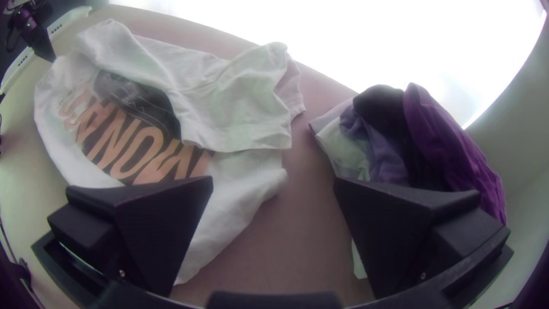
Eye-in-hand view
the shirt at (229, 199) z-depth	0.195 m
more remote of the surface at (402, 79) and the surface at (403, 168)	The surface at (402, 79)
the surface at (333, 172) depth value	0.298 m
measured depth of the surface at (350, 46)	0.502 m
